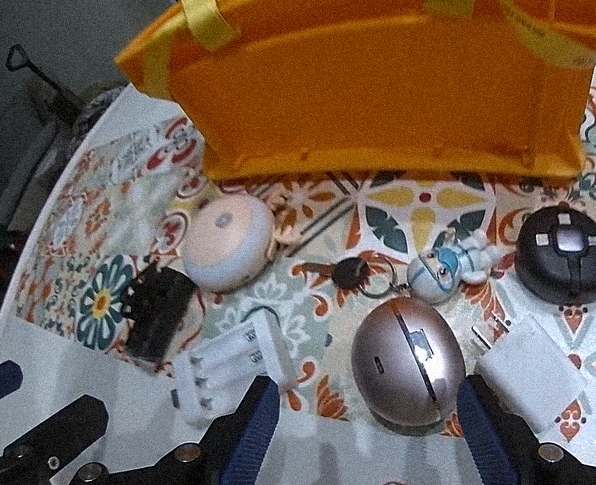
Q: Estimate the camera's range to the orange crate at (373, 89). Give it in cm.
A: 19 centimetres.
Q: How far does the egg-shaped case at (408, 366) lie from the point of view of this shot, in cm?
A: 14 centimetres.
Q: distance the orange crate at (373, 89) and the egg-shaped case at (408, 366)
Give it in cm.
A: 15 centimetres.
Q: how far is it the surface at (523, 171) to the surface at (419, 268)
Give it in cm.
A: 10 centimetres.
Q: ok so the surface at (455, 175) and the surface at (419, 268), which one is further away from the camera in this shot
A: The surface at (455, 175).
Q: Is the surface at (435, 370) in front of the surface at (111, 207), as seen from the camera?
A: Yep.
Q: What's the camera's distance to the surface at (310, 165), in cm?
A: 25 centimetres.
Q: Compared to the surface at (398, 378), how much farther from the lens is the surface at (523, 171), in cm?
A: 4 centimetres.
